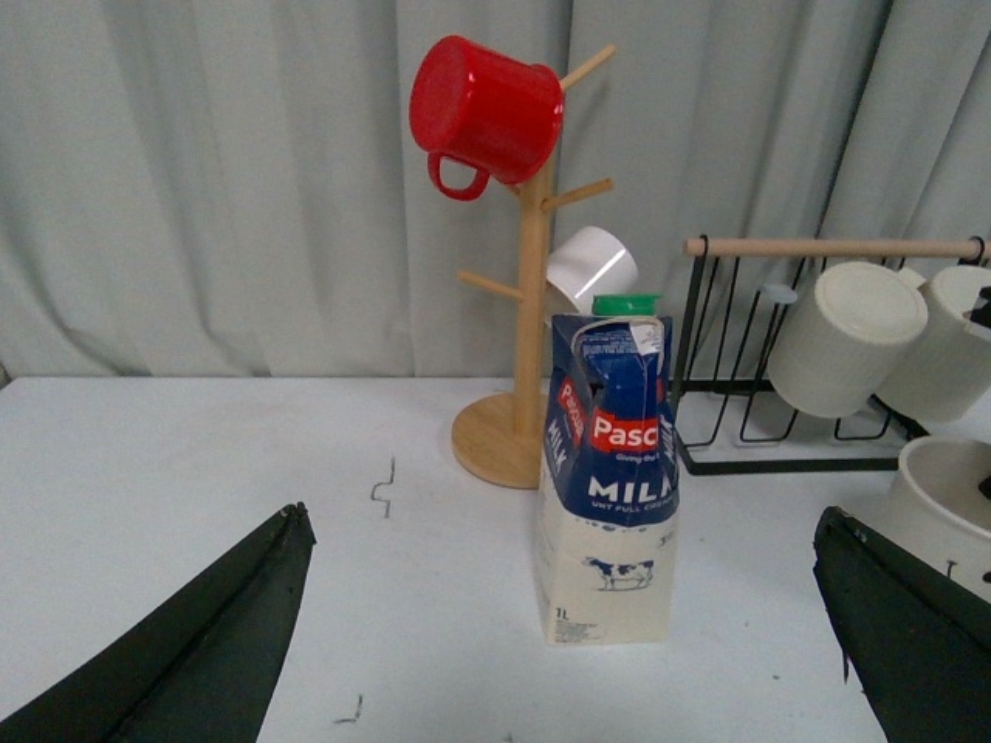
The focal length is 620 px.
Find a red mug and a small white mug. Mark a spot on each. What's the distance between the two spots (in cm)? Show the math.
Red mug: at (486, 112), depth ≈ 34.2 cm
Small white mug: at (593, 263), depth ≈ 47.0 cm
Difference across the image ≈ 10.0 cm
Depth difference = 47.0 - 34.2 = 12.8 cm
Total distance = sqrt(difference across the image^2 + depth difference^2) = sqrt(10.0^2 + 12.8^2) = 16.2 cm
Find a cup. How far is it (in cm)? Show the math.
Location: (847, 332)
Edges: (792, 404), (893, 272)
Span in pixels = sqrt((893 - 792)^2 + (404 - 272)^2) = 166 px
Actual span ≈ 11.7 cm
Distance = focal length * actual span / span in pixels = 620 * 11.7 / 166 = 43.7 cm
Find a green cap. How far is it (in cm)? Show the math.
Location: (607, 305)
Edges: (593, 304), (655, 304)
Span in pixels = 655 - 593 = 62 px
Actual span ≈ 2.9 cm
Distance = focal length * actual span / span in pixels = 620 * 2.9 / 62 = 29.0 cm
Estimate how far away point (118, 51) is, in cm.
43.2
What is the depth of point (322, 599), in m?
0.393
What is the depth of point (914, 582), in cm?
8.0
